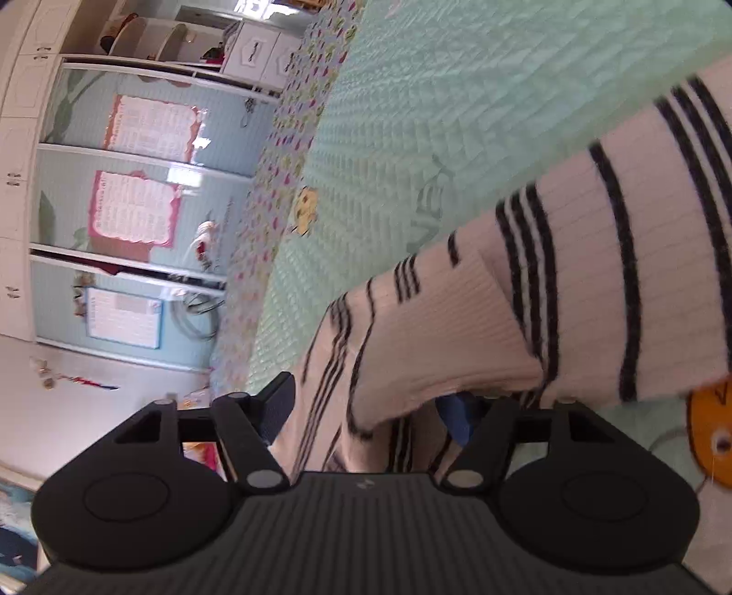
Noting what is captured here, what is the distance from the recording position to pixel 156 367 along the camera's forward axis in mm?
2253

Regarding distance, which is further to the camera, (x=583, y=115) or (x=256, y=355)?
(x=256, y=355)

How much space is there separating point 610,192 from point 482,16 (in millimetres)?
182

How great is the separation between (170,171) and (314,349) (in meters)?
2.035

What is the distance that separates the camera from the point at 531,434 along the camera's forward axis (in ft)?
0.264

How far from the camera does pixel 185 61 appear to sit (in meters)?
1.577

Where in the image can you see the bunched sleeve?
(457,330)

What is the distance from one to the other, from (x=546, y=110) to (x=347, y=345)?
0.215m

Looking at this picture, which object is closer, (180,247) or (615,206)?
(615,206)

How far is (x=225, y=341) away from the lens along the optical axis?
1166mm

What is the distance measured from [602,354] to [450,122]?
177 millimetres

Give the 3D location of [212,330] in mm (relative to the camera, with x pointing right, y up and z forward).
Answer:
(-1152, -236, 2349)

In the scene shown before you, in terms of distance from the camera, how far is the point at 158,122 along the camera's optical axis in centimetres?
159.5

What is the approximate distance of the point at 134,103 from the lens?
1.467m

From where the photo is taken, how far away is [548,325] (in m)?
0.126

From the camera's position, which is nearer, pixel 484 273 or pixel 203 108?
pixel 484 273

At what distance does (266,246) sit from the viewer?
0.732m

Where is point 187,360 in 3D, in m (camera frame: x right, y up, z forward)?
(-1.406, -0.488, 2.378)
